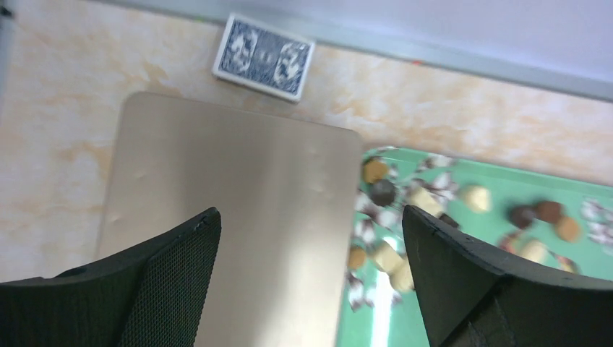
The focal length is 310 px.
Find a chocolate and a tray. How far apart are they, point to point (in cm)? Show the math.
Chocolate: pixel (522, 215), depth ≈ 35.1 cm
Tray: pixel (382, 322), depth ≈ 33.8 cm
Gap across the image ≈ 19.9 cm
Depth gap = 35.1 - 33.8 = 1.3 cm
Total distance = sqrt(gap across the image^2 + depth gap^2) = sqrt(19.9^2 + 1.3^2) = 19.9 cm
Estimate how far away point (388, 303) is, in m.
0.339
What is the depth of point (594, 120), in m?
0.397
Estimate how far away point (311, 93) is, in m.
0.336
